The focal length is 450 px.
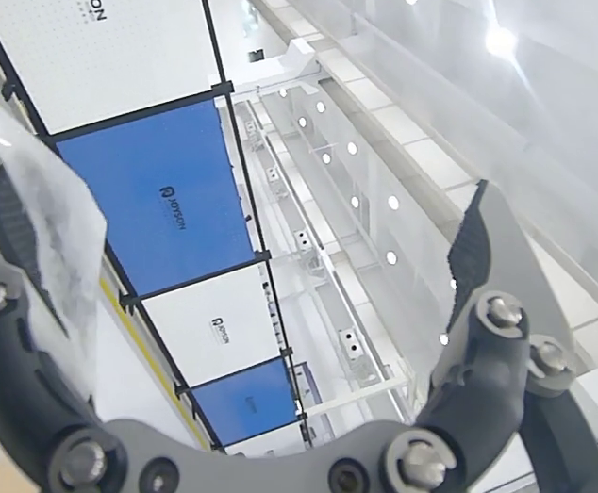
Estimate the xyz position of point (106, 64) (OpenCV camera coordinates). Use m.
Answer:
(-0.997, -0.935, 2.134)

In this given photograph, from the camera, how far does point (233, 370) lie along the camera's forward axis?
14.264 ft

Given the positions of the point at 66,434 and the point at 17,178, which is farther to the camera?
the point at 17,178

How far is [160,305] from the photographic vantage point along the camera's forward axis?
11.487ft

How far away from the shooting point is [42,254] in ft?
0.318

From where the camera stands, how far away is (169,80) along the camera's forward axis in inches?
90.28

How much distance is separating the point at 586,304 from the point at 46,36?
561.1cm

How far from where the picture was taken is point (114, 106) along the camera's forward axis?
2308mm

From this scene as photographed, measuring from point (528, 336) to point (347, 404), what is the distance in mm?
6624

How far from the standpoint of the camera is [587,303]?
5182mm

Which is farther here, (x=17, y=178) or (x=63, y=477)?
(x=17, y=178)

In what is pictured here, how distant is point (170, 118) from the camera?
245.3cm

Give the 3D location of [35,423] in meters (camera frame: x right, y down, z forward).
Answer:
(-0.039, 0.027, 0.068)

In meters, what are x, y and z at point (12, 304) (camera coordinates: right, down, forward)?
(-0.051, 0.011, 0.078)

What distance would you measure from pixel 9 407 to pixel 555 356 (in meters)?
0.089

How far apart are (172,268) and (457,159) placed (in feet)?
14.868

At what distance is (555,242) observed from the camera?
5.509 meters

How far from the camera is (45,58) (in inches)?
79.44

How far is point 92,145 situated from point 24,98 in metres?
0.442

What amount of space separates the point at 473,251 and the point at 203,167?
275.5 cm
